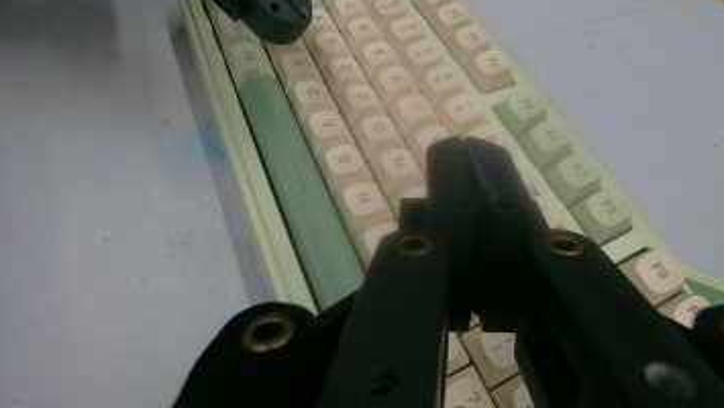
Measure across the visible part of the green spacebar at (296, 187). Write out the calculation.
Actual size ≈ 1.7 cm
Edges: (277, 195), (320, 178)
Size in the image = √((320 − 277)² + (195 − 178)²) = 46 px
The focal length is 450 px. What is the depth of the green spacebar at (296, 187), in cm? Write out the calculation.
Depth = focal length × actual size / size in the image = 450 × 1.7 / 46 = 16.6 cm
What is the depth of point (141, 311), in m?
0.154
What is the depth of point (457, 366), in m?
0.135
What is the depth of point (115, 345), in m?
0.147
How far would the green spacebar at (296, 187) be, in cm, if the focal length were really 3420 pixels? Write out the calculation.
Depth = focal length × actual size / size in the image = 3420 × 1.7 / 46 = 126.4 cm
